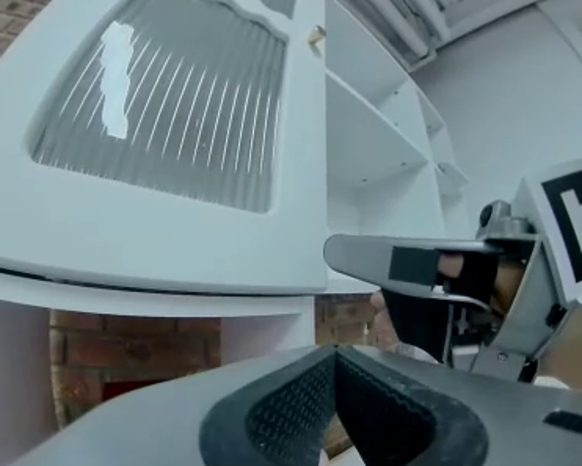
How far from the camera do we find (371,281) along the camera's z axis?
0.454ft

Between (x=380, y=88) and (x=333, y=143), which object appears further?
(x=380, y=88)

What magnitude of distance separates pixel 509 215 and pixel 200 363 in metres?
0.505

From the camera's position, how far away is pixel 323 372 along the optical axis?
0.093 m

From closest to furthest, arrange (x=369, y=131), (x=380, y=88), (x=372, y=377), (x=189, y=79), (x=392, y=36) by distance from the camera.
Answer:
(x=372, y=377)
(x=189, y=79)
(x=369, y=131)
(x=380, y=88)
(x=392, y=36)

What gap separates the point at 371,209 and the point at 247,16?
54.4 cm

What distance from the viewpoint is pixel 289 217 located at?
20.4 cm

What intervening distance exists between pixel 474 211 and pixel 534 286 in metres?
1.101

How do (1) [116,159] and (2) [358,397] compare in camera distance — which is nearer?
(2) [358,397]

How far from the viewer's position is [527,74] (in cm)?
69.1

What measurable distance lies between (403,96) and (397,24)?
677 millimetres

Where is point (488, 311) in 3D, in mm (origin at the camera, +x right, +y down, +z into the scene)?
(117, 49, 109)

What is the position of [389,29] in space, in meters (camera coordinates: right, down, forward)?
(0.480, -1.084, 0.939)

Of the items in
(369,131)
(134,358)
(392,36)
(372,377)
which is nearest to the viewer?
(372,377)

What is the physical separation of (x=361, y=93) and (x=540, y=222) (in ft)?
2.516

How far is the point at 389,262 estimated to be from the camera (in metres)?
0.130

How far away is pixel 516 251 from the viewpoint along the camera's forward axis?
0.090 m

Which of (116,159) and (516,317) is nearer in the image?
(516,317)

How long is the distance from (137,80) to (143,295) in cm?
16.0

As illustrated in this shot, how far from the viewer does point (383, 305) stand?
17.4 centimetres

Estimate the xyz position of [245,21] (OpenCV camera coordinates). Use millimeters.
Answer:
(-63, -249, 226)

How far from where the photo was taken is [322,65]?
28.1cm

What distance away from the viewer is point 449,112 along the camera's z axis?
3.409 feet
